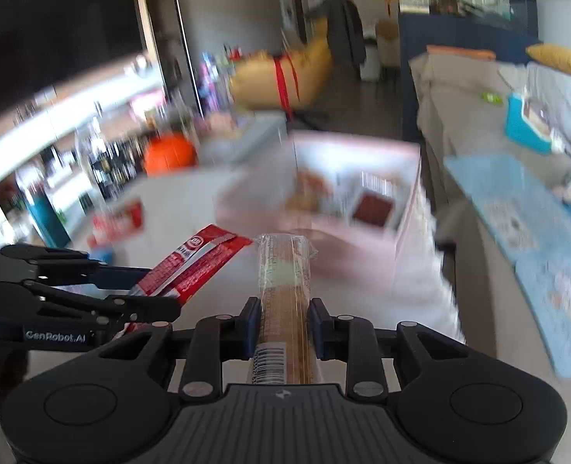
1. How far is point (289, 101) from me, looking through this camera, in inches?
69.4 in
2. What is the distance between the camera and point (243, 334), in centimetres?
9.1 cm
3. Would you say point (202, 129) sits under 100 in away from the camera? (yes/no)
yes
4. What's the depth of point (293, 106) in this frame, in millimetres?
1811 mm
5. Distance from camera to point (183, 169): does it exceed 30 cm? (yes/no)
yes
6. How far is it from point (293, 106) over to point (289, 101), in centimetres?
5.6 cm
